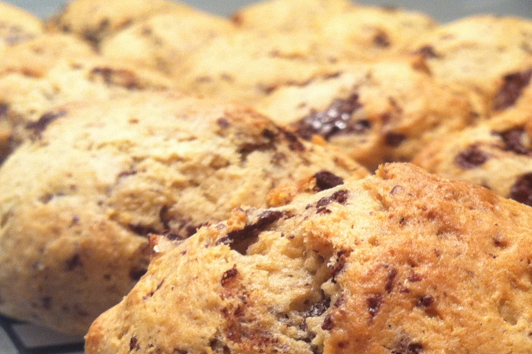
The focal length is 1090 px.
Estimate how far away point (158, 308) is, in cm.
12.6
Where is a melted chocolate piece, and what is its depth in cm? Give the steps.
Location: (332, 119)
Edge pixels: (295, 131), (362, 106)
Size in pixels = sqrt((362 - 295)^2 + (131 - 106)^2) = 72 px
True size: about 1.3 cm
Depth = focal length * true size / size in pixels = 1090 * 1.3 / 72 = 19.7 cm
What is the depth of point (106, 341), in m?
0.131
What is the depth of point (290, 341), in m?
0.120
